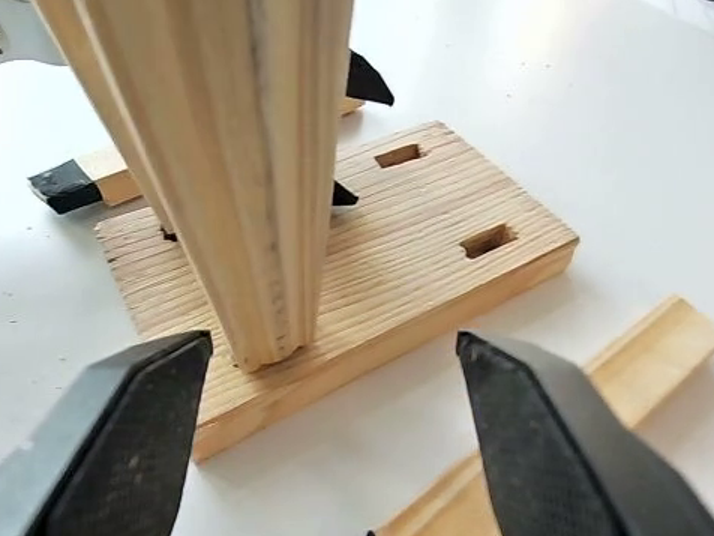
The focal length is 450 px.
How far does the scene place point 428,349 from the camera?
22.6 centimetres

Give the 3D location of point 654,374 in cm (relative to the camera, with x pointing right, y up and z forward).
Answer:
(13.6, -4.9, 20.6)

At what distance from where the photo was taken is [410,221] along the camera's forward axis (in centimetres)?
25.8

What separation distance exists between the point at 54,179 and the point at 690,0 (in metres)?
0.71

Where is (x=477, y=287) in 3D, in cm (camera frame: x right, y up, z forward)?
(6.0, -1.0, 22.9)

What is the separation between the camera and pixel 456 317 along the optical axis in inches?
9.13

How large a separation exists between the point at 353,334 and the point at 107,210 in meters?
0.18

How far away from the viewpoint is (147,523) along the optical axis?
6.7 cm

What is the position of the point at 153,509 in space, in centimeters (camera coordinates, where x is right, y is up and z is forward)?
(-3.3, -3.9, 7.0)

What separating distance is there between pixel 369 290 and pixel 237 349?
0.08m

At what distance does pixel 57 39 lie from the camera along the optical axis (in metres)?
0.13

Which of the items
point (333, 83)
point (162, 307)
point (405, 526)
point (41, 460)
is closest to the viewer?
point (41, 460)

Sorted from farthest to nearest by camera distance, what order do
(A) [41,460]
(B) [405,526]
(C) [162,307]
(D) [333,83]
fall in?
(C) [162,307] → (B) [405,526] → (D) [333,83] → (A) [41,460]

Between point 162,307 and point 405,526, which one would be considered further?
point 162,307

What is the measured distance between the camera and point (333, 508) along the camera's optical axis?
17.2cm

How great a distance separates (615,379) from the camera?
203 millimetres

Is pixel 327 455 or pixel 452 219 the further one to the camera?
pixel 452 219

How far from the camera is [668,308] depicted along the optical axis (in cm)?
23.0

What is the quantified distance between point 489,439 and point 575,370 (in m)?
0.02

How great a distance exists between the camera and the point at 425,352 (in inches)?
8.85

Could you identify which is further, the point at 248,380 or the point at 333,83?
the point at 248,380

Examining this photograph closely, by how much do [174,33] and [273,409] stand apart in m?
0.15

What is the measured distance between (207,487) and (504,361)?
0.15 metres
